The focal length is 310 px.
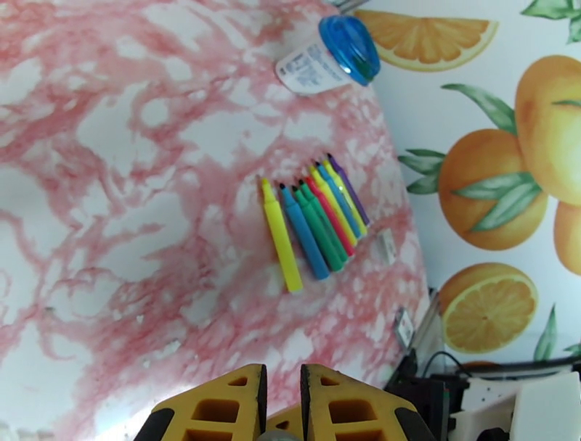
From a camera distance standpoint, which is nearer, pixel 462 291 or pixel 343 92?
pixel 343 92

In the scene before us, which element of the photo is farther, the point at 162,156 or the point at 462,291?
the point at 462,291

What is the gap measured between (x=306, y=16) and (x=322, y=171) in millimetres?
298

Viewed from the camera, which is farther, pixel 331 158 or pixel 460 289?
pixel 460 289

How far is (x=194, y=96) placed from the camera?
0.876 ft

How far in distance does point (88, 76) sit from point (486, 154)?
0.66 metres

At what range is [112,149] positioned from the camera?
20.6cm

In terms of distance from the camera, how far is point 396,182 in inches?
22.26

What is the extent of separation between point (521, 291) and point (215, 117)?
28.39 inches

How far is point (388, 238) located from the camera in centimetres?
48.1

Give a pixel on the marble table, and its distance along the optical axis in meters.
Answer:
(109, 181), 0.203 meters

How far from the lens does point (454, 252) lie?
2.072ft

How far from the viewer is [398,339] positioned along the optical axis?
1.634ft

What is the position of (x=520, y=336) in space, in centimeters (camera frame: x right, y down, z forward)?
(60.8, 29.0, 55.9)

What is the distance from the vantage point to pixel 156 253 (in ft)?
0.74

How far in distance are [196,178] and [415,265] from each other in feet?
1.60

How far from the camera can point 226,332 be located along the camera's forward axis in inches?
10.26

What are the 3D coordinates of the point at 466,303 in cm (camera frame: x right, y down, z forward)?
(45.4, 19.8, 64.4)
